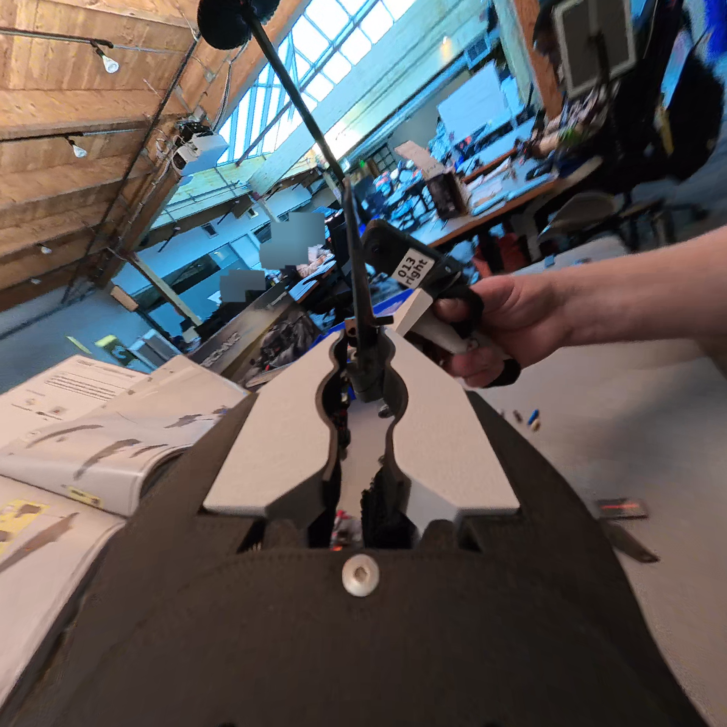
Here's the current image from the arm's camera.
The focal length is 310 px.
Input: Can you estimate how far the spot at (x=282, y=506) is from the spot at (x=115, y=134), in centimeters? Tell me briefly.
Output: The distance from the spot at (x=115, y=134) to the spot at (x=282, y=506) is 574.5 centimeters.
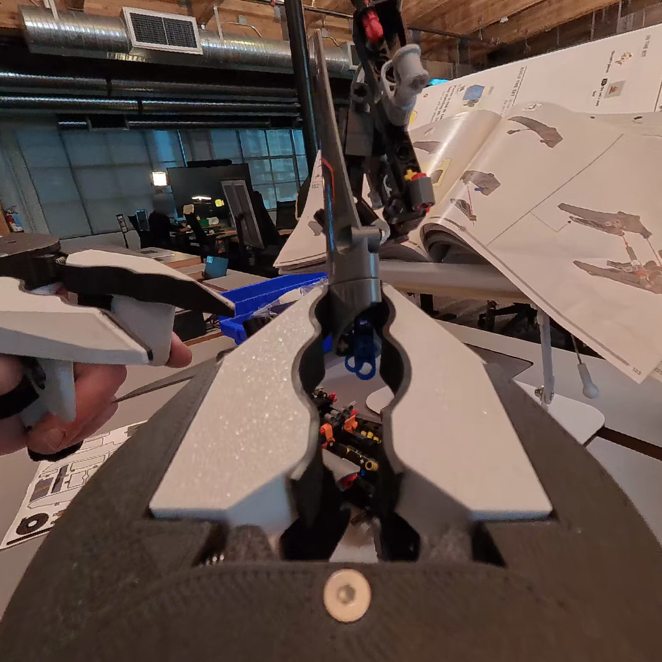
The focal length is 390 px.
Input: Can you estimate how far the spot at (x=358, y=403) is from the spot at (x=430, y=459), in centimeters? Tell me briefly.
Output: The distance from the spot at (x=430, y=459) to the spot at (x=358, y=403) is 42.9 centimeters.
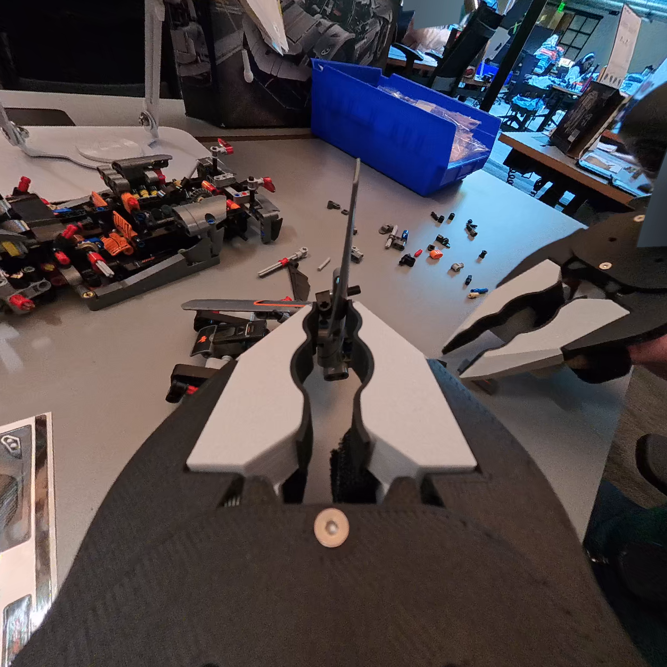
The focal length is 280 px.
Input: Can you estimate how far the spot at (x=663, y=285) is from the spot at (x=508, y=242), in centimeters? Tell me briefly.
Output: The distance from the spot at (x=508, y=242) to the spot at (x=663, y=285) is 30.0 centimeters.
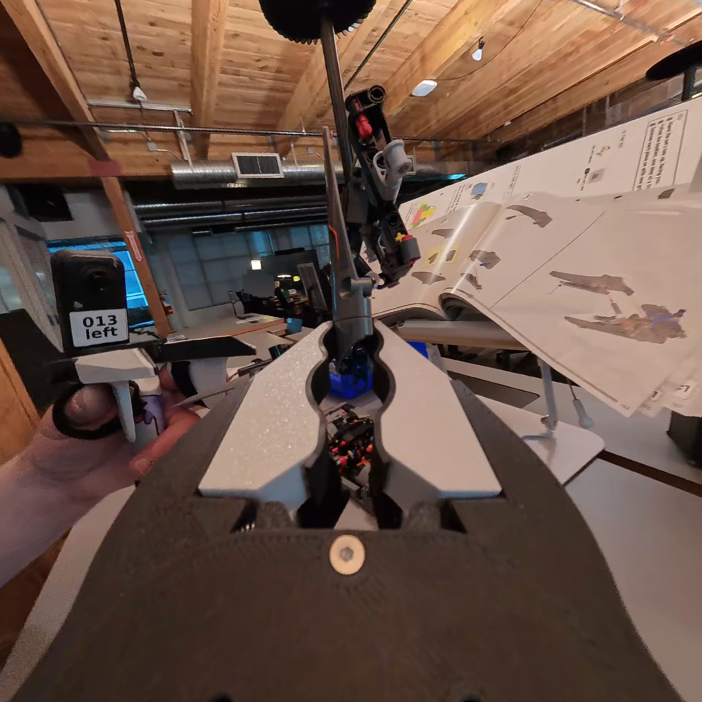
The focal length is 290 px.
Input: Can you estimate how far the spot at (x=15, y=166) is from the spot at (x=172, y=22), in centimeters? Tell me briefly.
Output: The distance from the spot at (x=172, y=22) to the spot at (x=15, y=166) is 281.8 centimeters.
